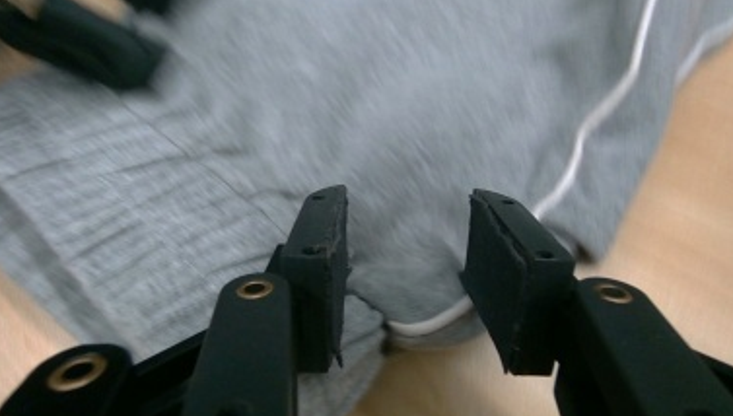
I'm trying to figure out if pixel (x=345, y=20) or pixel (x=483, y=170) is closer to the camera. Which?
pixel (x=483, y=170)

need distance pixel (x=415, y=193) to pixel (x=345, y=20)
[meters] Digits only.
0.092

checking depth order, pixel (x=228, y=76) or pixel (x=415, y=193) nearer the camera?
pixel (x=415, y=193)

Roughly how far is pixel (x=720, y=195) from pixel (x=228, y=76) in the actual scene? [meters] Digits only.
0.193

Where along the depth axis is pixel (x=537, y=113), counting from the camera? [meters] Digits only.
0.165

